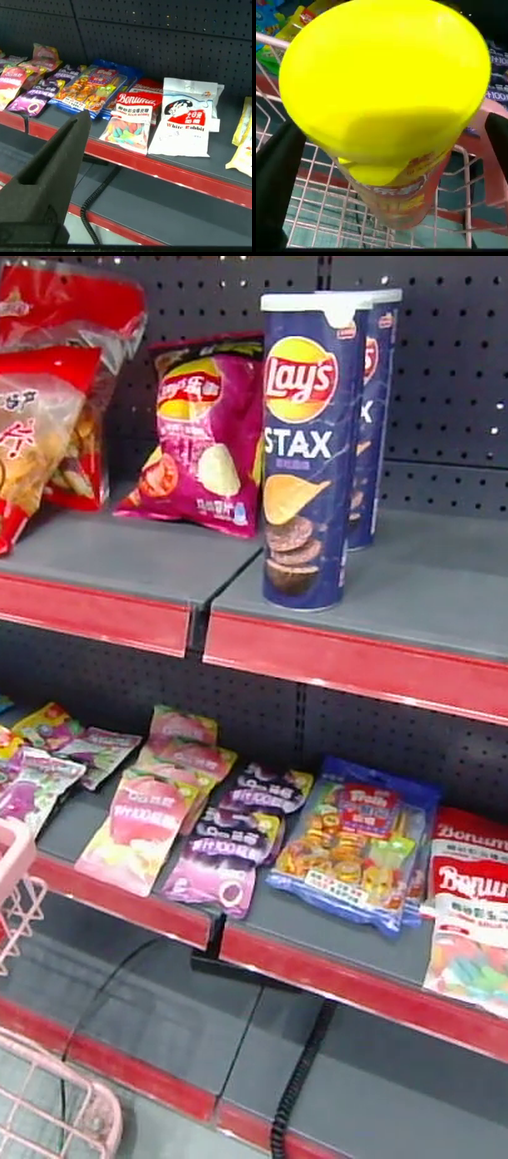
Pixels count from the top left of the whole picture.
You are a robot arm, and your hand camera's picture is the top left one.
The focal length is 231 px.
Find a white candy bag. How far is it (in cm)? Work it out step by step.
Pixel: (178, 136)
Opposite edges: (161, 115), (210, 121)
Span in pixels = √((210 − 161)² + (121 − 115)²) = 49 px
Real span ≈ 11.6 cm
Depth = focal length × real span / span in pixels = 231 × 11.6 / 49 = 54.7 cm
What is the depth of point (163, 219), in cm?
83.3
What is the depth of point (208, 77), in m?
0.68
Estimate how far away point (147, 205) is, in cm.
86.6
